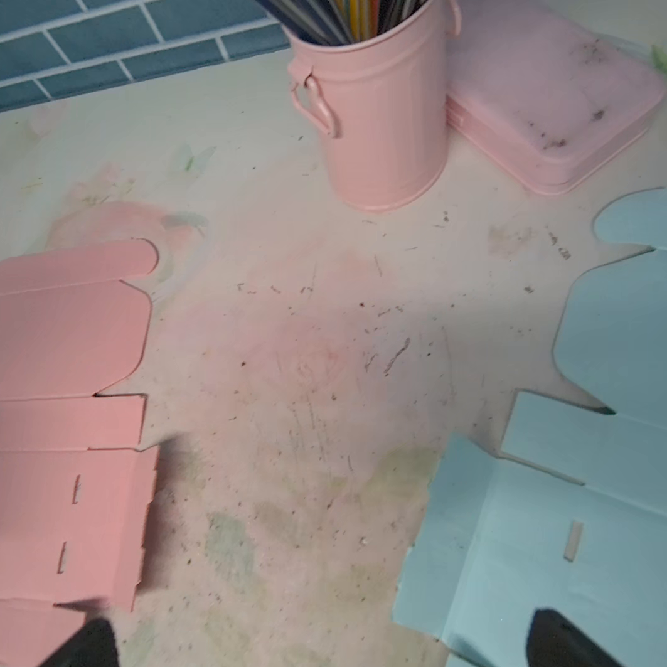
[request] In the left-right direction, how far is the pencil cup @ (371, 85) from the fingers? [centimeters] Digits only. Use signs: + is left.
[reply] -3.3
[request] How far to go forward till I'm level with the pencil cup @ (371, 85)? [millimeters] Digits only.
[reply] 219
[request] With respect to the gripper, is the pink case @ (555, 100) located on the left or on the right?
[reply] right
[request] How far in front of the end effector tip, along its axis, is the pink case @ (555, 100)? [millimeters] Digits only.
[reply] 261
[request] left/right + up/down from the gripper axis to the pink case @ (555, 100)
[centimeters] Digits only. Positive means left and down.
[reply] [-15.7, -12.3]
